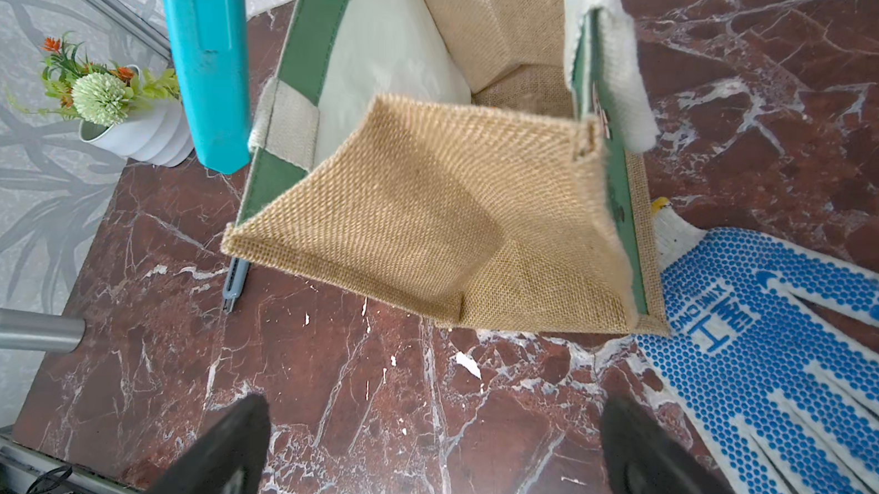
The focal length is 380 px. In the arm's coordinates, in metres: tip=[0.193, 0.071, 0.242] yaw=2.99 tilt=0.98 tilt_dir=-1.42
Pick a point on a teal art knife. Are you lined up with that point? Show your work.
Teal art knife: pixel (206, 35)
Going straight down, the gripper lands at: (559, 400)
Gap right in the picture ≈ -0.084 m
Gap up in the picture ≈ 0.124 m
Picture right, in the arm's axes = (cos(yaw), sin(yaw)) = (cos(2.99), sin(2.99)) = (-0.989, 0.151)
Picture up, in the arm's axes = (-sin(yaw), cos(yaw)) = (-0.151, -0.989)
Move = gap right × picture right + gap up × picture up = -0.084 × (-0.989, 0.151) + 0.124 × (-0.151, -0.989) = (0.064, -0.135) m
Goal = tip + move = (0.193, 0.071) + (0.064, -0.135) = (0.257, -0.064) m
Distance to move = √(0.064² + (-0.135)²) = 0.149 m
Lined up (within 0.02 m)? 0.149 ≥ 0.02, so no
